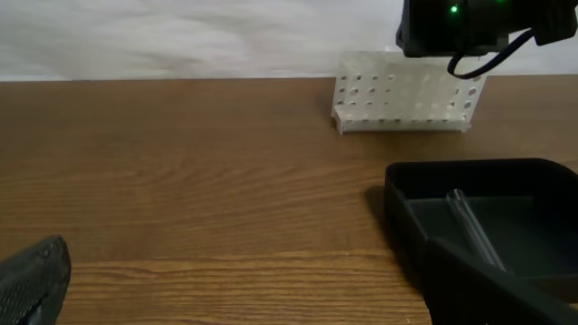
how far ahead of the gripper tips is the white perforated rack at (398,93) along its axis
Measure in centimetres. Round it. Something like 36 cm.
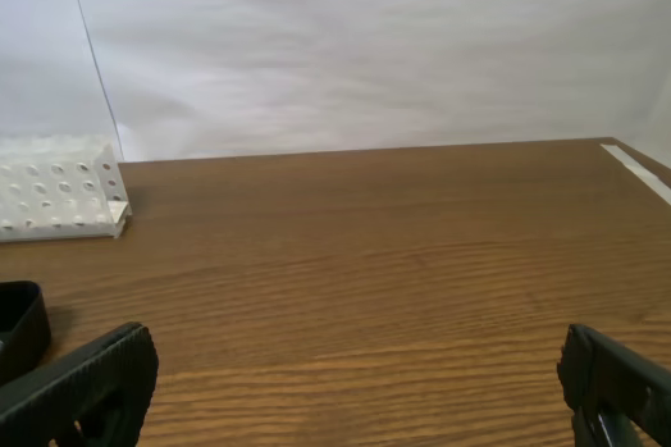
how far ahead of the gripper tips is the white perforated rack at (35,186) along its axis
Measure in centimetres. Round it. Something like 26 cm.
